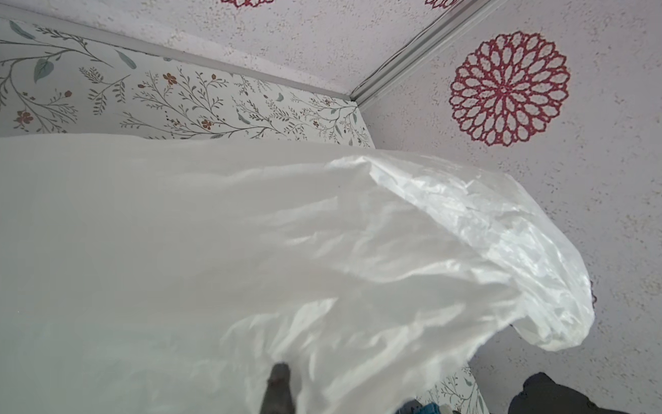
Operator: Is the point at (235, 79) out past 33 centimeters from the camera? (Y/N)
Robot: Y
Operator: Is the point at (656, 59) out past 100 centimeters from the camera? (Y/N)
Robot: N
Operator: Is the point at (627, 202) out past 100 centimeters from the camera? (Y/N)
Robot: N
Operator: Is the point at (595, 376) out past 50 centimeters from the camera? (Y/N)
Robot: Y
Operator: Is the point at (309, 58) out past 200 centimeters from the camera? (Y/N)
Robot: N
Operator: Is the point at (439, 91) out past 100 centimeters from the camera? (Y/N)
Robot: N
